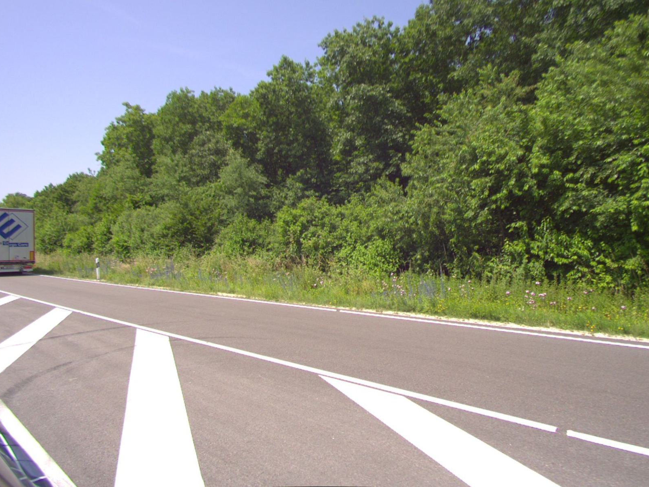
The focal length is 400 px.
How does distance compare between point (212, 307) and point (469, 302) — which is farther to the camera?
point (212, 307)

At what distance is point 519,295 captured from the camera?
9858mm

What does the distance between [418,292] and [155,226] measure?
21.7 metres

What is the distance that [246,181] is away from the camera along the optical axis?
2868cm

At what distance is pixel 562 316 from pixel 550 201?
192 inches

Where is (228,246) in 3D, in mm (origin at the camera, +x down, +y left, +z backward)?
(179, 5180, -21854)

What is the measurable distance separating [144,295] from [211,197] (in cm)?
1675

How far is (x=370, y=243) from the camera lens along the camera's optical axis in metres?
16.3

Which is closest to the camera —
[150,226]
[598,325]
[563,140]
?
[598,325]

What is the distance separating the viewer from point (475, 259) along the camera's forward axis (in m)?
12.9

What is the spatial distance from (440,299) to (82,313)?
8.46 meters

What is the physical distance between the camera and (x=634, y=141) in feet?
32.0

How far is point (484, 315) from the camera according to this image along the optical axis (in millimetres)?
8571

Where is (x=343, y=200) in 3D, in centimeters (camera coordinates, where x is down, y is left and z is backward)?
(-339, -154, -3250)

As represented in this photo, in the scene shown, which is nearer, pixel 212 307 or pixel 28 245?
pixel 212 307

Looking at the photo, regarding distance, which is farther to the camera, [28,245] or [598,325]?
[28,245]

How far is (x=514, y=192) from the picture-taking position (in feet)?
38.1

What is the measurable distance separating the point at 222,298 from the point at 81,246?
29.2 metres

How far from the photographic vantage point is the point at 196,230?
2481cm

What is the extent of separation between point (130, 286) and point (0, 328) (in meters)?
10.4

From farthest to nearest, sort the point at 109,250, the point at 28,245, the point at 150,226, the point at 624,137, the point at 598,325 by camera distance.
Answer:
the point at 109,250, the point at 150,226, the point at 28,245, the point at 624,137, the point at 598,325

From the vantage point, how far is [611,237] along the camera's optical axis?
1066 cm

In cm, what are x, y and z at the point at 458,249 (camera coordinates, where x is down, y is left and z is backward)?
(21, -475, -1435)
